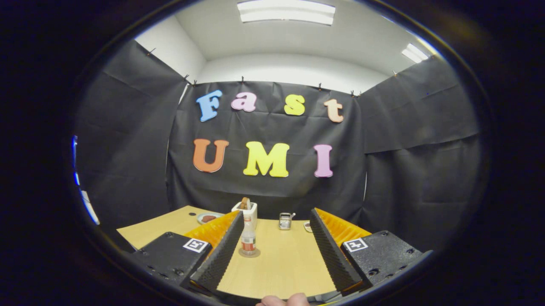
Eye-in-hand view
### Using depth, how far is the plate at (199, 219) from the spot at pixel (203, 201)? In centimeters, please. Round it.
Close to 31 cm.

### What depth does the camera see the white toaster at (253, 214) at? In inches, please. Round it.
That's 26 in.

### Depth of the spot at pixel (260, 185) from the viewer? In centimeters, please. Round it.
The spot at pixel (260, 185) sits about 101 cm away.

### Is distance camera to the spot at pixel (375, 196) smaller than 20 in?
No

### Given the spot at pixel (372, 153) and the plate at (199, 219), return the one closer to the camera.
It's the plate at (199, 219).

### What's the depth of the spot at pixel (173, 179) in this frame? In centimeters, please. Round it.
The depth is 101 cm.

